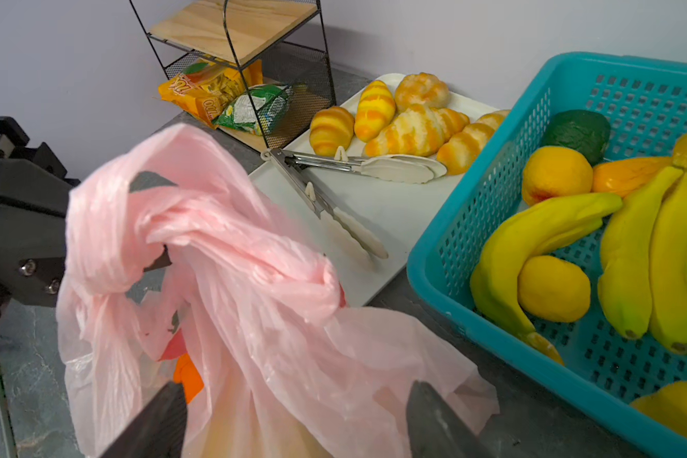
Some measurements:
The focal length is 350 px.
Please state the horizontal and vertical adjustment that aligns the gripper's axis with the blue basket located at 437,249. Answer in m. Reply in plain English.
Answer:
Aligning the claw with the blue basket located at 437,249 in the gripper's own frame takes 0.125 m to the right and 0.080 m down.
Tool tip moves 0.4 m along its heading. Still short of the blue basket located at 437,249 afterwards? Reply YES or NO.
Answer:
NO
